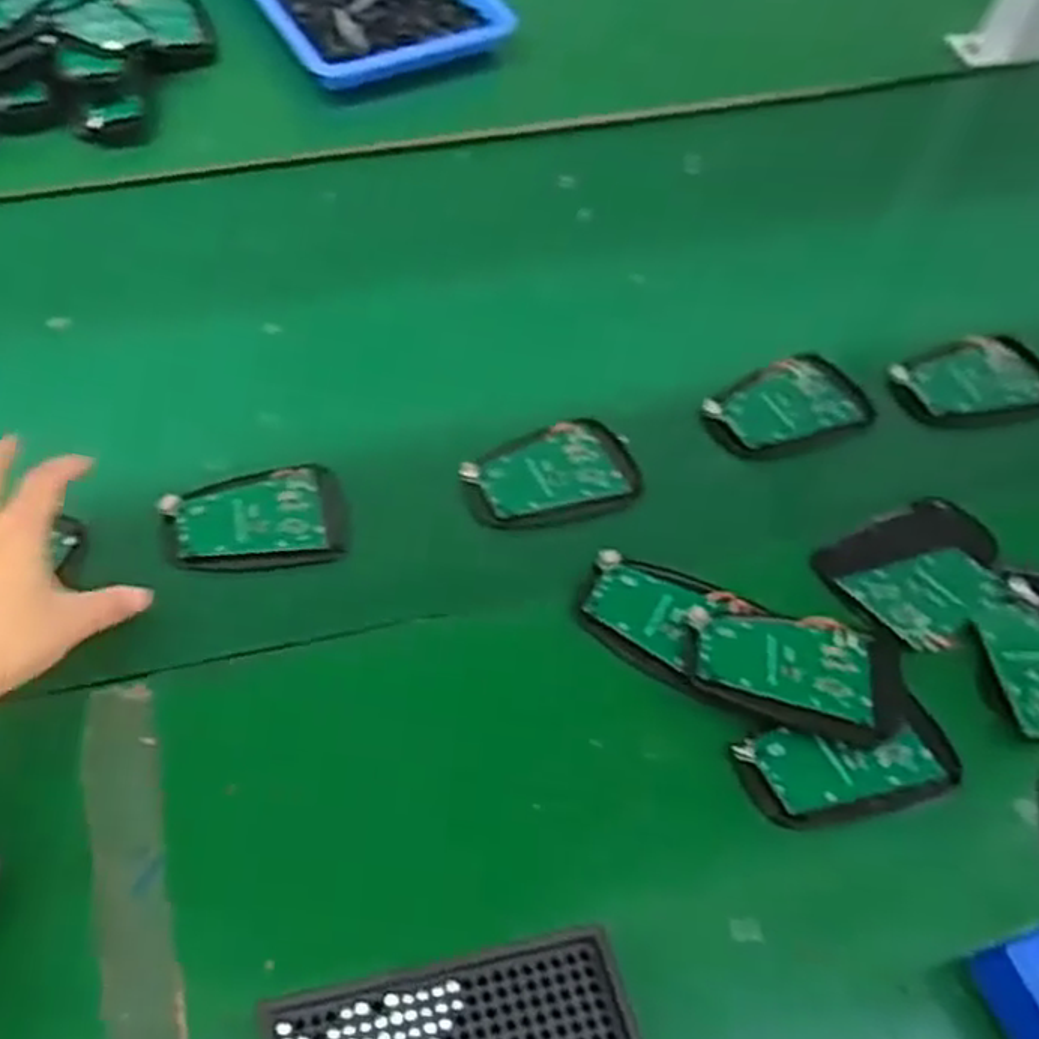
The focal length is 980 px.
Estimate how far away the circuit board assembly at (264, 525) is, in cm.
53.4
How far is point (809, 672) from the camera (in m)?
0.453
